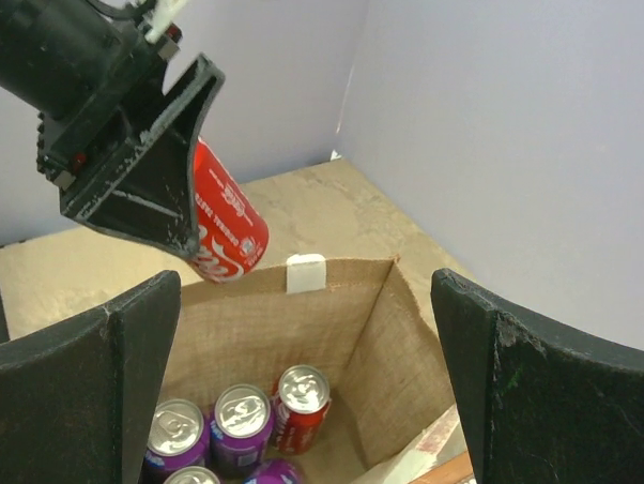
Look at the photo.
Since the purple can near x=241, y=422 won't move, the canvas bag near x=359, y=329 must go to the left in the image to meet it.
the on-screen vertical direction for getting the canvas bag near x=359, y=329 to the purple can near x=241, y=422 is down
